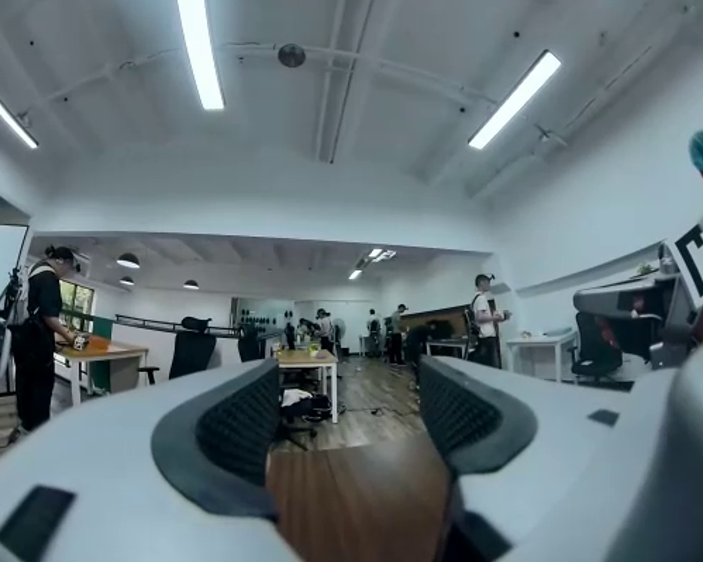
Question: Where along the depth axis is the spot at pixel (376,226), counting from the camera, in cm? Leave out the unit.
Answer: 272

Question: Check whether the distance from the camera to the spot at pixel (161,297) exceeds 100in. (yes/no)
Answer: yes

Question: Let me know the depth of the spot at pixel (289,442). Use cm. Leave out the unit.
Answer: 172

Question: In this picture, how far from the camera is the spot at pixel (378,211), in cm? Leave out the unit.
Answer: 277

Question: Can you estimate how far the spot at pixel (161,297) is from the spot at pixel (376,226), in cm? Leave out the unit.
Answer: 568

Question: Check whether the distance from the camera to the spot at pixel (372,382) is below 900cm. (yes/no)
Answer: yes

